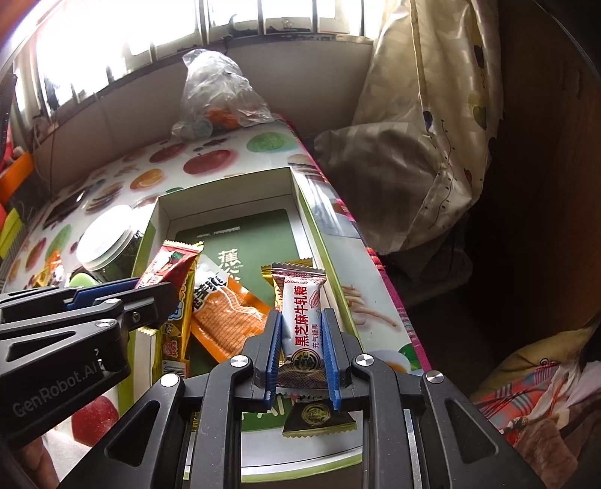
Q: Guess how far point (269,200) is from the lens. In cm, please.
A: 24.0 cm
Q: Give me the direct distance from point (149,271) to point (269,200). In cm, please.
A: 14.9 cm
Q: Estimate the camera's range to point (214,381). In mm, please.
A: 66 mm
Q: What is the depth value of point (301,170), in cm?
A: 28.8 cm
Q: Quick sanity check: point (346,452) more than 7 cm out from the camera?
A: yes
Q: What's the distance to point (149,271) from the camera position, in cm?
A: 12.3 cm
